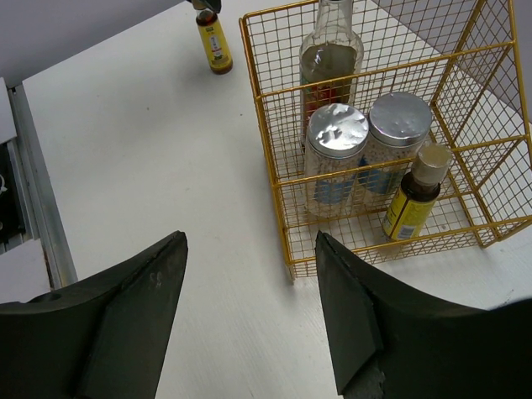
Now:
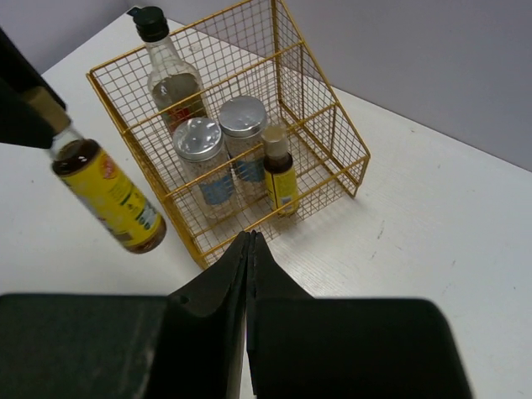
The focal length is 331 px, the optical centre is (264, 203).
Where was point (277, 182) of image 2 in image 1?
[409, 209]
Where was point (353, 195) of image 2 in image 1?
[484, 246]
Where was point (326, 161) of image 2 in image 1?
[466, 195]
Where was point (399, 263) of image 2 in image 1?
hidden
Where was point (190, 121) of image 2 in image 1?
[337, 106]
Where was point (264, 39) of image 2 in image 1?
[437, 21]
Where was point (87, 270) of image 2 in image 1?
[172, 217]
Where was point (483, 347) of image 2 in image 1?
out of view
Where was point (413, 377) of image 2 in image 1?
on the gripper
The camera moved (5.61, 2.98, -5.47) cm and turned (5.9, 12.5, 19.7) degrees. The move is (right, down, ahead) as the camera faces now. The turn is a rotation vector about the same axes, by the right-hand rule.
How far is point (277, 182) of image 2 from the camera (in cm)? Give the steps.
Match in image 1: (409, 209)
Lens distortion: small
With the camera's turn undone = (409, 209) rotated by (-5.9, -12.5, -19.7) degrees = (330, 207)
Disparity in x = 330 − 277 = 53 px
Pixels from centre = 330 − 264 = 66 px
Depth = (focal length × move right − pixels from centre × move ahead) / disparity = (331 × 5.61 − 66 × (-5.47)) / 53 = (1856.91 − (-361.02)) / 53 = 2217.93 / 53 = 41.8 cm
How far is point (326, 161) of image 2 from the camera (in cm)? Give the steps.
Match in image 1: (466, 195)
Lens distortion: small
With the camera's turn undone = (466, 195) rotated by (-5.9, -12.5, -19.7) degrees = (370, 178)
Disparity in x = 370 − 326 = 44 px
Pixels from centre = 370 − 264 = 106 px
Depth = (focal length × move right − pixels from centre × move ahead) / disparity = (331 × 5.61 − 106 × (-5.47)) / 44 = (1856.91 − (-579.82)) / 44 = 2436.73 / 44 = 55.4 cm
